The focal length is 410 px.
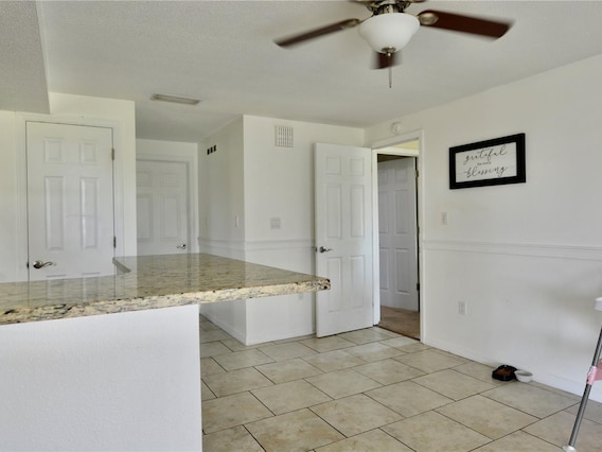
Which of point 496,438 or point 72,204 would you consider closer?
point 496,438

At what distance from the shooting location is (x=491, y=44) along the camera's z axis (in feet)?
7.92

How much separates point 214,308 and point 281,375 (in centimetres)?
192

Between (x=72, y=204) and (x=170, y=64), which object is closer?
(x=170, y=64)

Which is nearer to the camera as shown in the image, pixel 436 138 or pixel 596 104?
pixel 596 104

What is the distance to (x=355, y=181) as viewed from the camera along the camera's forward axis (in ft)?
14.7

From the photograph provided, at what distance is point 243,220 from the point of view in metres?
4.01

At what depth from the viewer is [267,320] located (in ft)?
13.4

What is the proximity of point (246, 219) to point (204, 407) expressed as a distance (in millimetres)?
1842

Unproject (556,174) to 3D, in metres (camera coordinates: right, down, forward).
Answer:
(1.77, -0.36, 2.83)

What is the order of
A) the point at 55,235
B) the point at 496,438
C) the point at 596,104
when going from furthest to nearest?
1. the point at 55,235
2. the point at 596,104
3. the point at 496,438

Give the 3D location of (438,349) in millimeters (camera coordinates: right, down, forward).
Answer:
(1253, 1128, 3744)

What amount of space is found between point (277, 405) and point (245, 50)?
7.30 feet

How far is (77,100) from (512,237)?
3.59 m

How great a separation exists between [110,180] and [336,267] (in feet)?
7.55

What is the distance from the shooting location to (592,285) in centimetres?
265

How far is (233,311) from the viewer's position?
4273mm

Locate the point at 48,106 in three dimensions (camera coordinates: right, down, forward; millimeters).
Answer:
(-1868, -881, 3045)

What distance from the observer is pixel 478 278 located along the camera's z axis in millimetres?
3391

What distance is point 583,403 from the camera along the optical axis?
2.05m

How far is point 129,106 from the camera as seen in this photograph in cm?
351

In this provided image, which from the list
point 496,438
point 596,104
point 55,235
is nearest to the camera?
point 496,438

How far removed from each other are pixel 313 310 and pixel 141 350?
10.7ft
